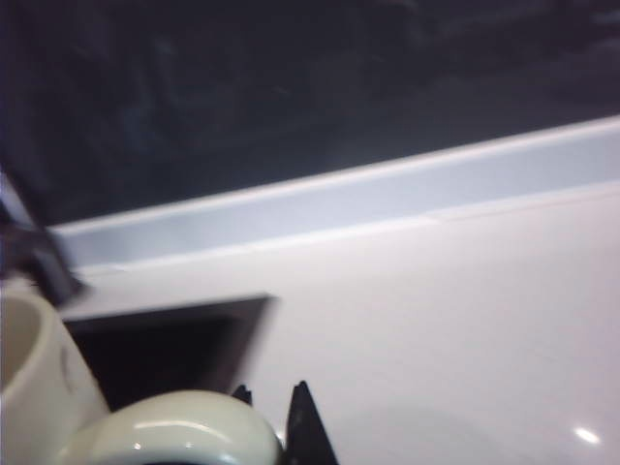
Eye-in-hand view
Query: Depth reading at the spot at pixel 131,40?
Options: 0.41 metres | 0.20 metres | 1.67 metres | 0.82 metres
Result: 0.41 metres
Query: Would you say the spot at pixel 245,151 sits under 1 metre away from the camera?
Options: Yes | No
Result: Yes
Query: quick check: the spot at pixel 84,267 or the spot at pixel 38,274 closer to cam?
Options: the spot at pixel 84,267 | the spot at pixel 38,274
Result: the spot at pixel 38,274
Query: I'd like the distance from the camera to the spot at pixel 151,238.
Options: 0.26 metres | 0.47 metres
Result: 0.47 metres
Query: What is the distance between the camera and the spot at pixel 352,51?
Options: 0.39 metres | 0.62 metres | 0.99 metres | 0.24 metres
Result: 0.39 metres
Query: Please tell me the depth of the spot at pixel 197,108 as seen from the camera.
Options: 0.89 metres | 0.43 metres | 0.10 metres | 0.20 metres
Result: 0.43 metres
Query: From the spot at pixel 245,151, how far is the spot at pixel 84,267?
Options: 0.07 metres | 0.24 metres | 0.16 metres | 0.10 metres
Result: 0.24 metres
